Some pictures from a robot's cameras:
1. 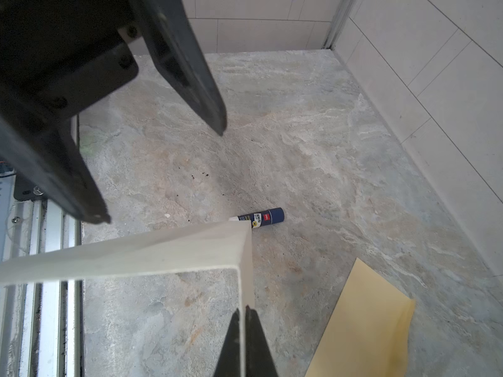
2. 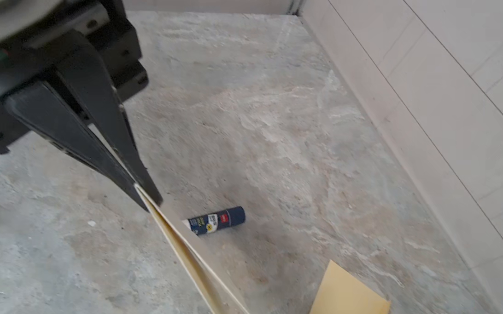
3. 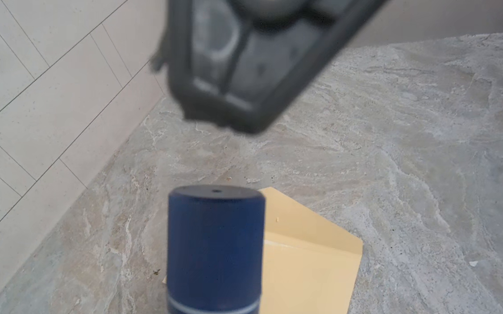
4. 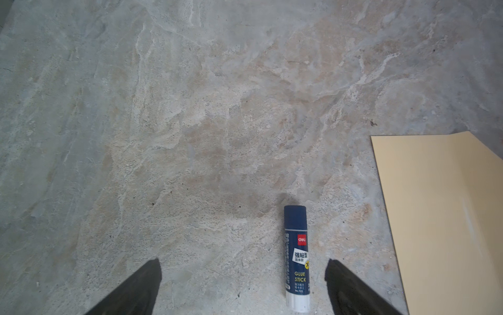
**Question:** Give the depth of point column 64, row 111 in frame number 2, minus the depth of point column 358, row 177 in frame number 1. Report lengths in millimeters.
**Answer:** -330 millimetres

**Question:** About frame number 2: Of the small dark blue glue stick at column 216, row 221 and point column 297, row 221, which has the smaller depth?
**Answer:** The small dark blue glue stick at column 216, row 221

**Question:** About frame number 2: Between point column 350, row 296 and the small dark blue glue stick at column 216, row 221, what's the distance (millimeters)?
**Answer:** 234 millimetres

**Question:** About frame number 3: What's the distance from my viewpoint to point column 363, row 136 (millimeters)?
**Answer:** 467 millimetres

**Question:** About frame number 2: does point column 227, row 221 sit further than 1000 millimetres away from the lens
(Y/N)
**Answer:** N

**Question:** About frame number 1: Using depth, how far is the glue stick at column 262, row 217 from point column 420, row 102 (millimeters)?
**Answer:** 491 millimetres

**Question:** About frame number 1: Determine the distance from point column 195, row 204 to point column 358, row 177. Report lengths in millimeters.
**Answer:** 362 millimetres

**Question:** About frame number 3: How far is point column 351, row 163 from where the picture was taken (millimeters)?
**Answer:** 438 millimetres

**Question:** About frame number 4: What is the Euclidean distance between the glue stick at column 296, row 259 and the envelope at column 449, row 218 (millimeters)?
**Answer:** 203 millimetres

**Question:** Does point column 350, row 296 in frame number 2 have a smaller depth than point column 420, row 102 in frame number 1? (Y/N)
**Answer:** Y

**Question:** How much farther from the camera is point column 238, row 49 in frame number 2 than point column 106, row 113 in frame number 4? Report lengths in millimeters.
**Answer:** 442 millimetres

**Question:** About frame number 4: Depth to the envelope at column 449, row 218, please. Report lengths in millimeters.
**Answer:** 216 millimetres

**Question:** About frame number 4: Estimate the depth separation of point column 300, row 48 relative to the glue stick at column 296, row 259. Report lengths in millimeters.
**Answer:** 99 millimetres

